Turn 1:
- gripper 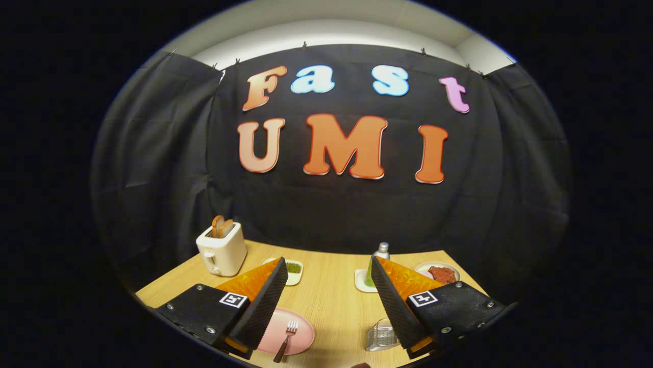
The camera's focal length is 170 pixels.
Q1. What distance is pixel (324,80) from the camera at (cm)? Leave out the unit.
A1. 64.8

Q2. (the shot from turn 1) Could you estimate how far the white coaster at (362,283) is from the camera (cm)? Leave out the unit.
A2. 47.9

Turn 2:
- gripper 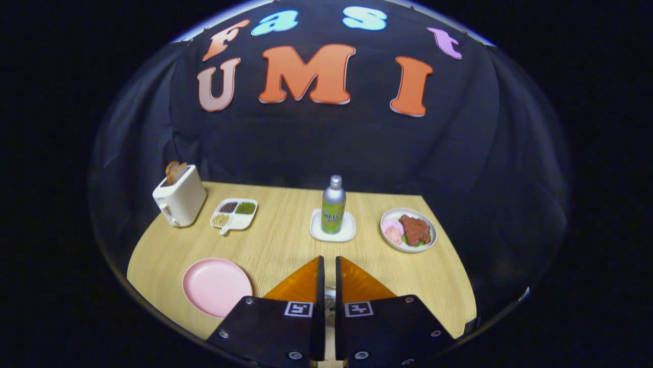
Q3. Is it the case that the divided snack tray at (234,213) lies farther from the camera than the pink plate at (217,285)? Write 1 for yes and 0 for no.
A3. 1

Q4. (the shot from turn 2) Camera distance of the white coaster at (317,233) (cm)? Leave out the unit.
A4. 48.3

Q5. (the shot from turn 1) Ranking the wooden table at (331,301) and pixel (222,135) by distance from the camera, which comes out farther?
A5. pixel (222,135)

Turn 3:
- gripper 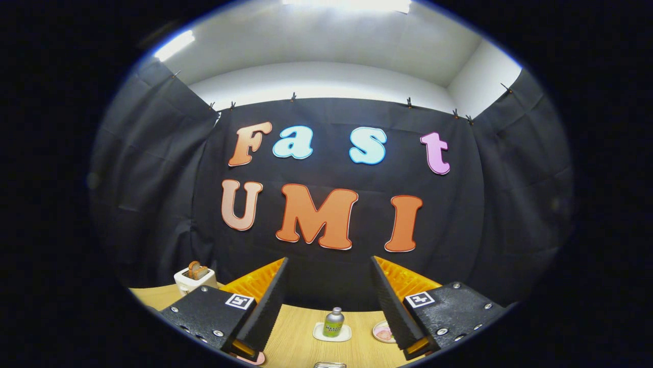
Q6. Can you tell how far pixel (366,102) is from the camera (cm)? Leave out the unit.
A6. 84.4

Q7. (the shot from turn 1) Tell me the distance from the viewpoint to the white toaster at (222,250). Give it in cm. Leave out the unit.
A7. 41.7

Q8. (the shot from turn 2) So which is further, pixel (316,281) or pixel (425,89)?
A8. pixel (425,89)

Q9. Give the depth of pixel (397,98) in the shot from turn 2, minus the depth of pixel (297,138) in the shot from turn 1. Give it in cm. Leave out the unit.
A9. -24.4

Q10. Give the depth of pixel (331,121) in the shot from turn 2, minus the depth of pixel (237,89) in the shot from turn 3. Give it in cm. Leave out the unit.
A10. -91.5

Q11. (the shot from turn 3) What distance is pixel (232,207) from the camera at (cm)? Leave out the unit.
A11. 81.3

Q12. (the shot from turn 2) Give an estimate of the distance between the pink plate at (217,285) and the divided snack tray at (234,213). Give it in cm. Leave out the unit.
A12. 29.7

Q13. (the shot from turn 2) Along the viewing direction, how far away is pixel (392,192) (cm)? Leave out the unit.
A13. 76.3

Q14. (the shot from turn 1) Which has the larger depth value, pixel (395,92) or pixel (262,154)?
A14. pixel (262,154)

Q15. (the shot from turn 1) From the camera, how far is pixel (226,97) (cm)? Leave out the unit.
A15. 76.1

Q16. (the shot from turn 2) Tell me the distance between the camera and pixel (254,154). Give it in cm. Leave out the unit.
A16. 70.4

